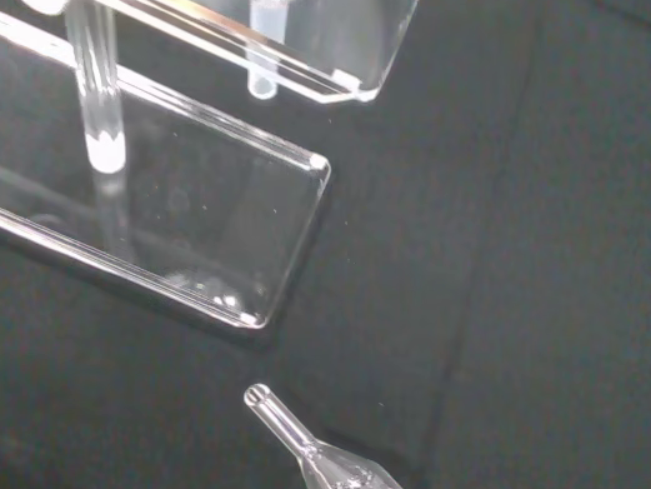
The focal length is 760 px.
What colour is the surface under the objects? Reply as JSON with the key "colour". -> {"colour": "dark grey"}
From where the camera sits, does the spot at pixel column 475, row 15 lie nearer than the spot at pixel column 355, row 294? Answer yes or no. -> no
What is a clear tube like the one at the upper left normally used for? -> Holding small samples or liquids
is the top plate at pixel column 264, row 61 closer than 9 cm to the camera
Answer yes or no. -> no
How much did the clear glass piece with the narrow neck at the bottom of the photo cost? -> I can't tell its price from the photo.
